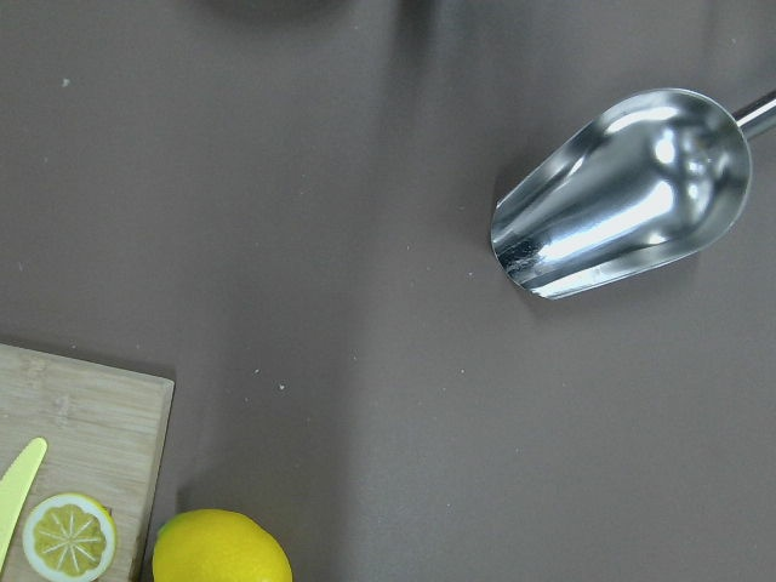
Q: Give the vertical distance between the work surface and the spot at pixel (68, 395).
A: 1.7 centimetres.
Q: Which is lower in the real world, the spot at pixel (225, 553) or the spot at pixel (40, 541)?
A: The spot at pixel (40, 541).
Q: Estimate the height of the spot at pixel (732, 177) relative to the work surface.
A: 4.2 centimetres.
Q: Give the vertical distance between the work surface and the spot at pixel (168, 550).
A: 4.9 centimetres.
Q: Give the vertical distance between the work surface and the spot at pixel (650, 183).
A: 3.2 centimetres.
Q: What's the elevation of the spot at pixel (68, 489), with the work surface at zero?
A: 1.9 centimetres.
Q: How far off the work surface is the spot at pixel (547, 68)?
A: 0.0 centimetres.
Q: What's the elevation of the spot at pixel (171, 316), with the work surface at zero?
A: 0.0 centimetres.
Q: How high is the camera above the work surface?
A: 36.6 centimetres.
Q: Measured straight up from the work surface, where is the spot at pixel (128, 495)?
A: 1.8 centimetres.
